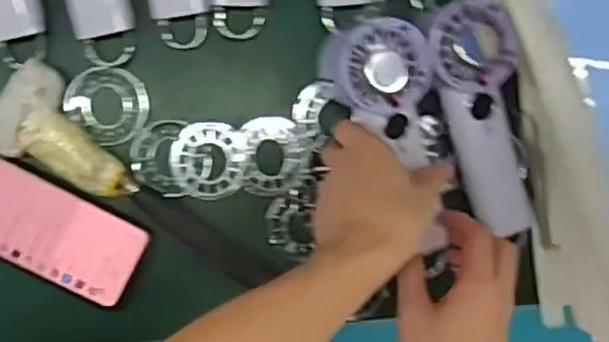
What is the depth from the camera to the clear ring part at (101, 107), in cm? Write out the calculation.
Edge pixels: (77, 74), (141, 130)
Real size across the line of sight ≈ 6.5 cm
Apparent size = √((141 - 77)² + (130 - 74)²) = 85 px
Focal length ≈ 710 px
Depth = focal length · real size / apparent size = 710 · 6.5 / 85 = 54.3 cm
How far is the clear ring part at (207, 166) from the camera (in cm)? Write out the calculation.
Edge pixels: (207, 122), (207, 201)
Real size across the line of sight ≈ 6.1 cm
Apparent size = 201 - 122 = 79 px
Depth = focal length · real size / apparent size = 710 · 6.1 / 79 = 54.8 cm
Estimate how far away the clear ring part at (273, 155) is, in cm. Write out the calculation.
Edge pixels: (272, 116), (272, 197)
Real size across the line of sight ≈ 6.3 cm
Apparent size = 197 - 116 = 81 px
Depth = focal length · real size / apparent size = 710 · 6.3 / 81 = 55.2 cm
